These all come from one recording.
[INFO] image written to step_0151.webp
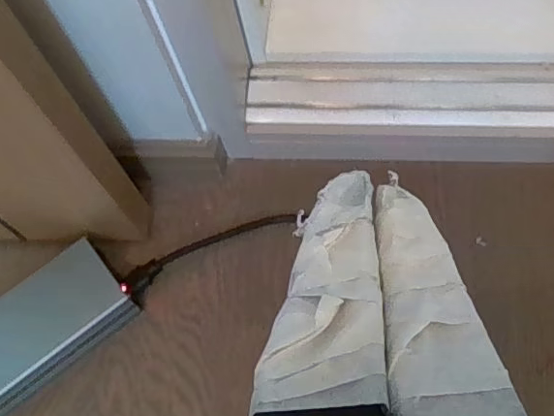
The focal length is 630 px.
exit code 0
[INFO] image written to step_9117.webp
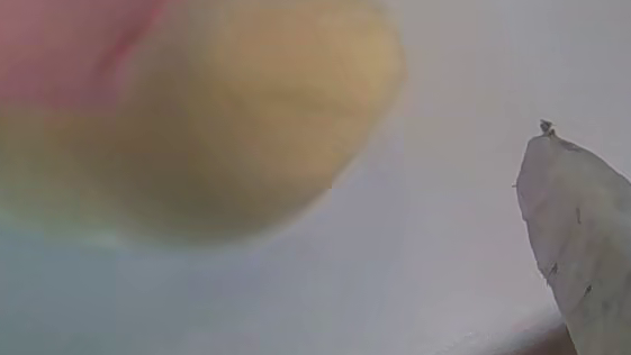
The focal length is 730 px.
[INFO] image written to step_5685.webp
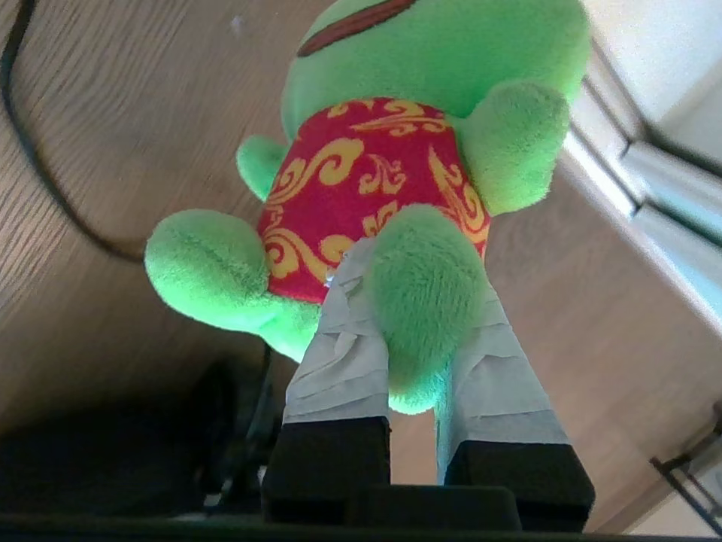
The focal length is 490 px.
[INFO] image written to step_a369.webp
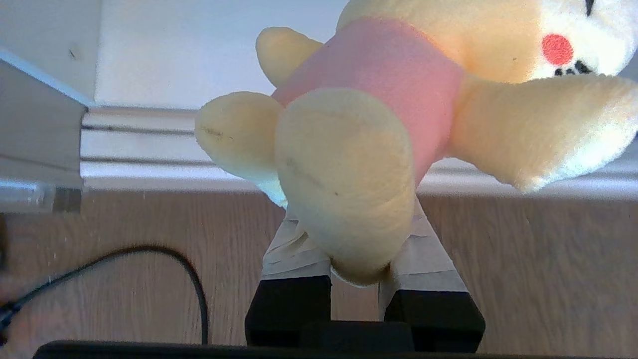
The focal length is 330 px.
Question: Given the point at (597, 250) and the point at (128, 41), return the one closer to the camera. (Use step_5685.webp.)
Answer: point at (128, 41)

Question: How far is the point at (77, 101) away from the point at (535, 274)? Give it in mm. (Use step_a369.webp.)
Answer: 756

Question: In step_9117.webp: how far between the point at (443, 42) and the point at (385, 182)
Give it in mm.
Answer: 54

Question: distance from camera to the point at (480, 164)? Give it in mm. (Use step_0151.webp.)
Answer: 787

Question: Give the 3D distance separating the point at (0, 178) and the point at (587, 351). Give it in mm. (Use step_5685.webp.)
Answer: 1144

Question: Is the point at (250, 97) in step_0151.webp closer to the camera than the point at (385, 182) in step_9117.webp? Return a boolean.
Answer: false

